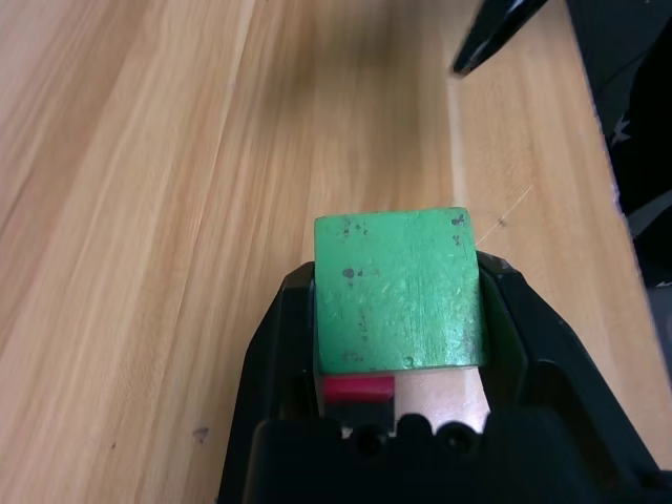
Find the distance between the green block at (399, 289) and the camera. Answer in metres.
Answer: The camera is 0.101 m from the green block at (399, 289).
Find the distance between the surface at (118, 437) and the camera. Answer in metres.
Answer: The camera is 0.180 m from the surface at (118, 437).
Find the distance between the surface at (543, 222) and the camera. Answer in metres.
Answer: The camera is 0.223 m from the surface at (543, 222).
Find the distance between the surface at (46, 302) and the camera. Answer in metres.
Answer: The camera is 0.206 m from the surface at (46, 302).
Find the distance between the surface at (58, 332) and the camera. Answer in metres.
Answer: The camera is 0.200 m from the surface at (58, 332).
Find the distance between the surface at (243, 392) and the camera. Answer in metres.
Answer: The camera is 0.080 m from the surface at (243, 392).
